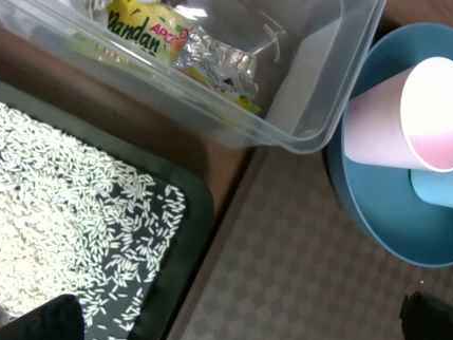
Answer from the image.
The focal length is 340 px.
(1) Which way along the image's horizontal axis does the pale-blue bowl at column 433, row 235 need to go to meet the black tray at column 182, row 260? Reply with left or right.
Solution: left
(2) After a forward step of 89 millimeters, would the gripper's fingertips sit short of the pale-blue bowl at column 433, row 235? True or false?
Solution: true
